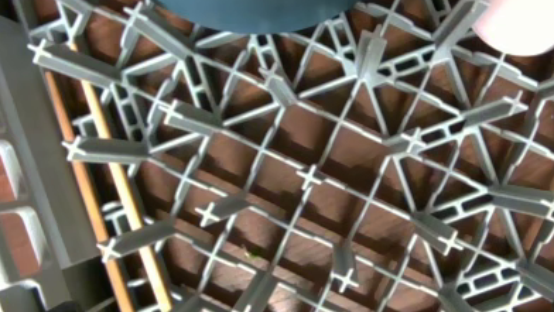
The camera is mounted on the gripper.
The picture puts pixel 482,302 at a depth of 0.290 meters.
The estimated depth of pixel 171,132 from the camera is 0.320 meters.
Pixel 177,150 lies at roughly 0.319 meters from the camera.
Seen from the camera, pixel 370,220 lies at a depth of 0.306 meters.
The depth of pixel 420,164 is 0.298 meters.
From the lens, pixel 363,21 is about 0.302 meters away.
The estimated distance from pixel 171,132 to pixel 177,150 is 0.013 meters.
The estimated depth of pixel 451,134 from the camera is 0.288 meters.
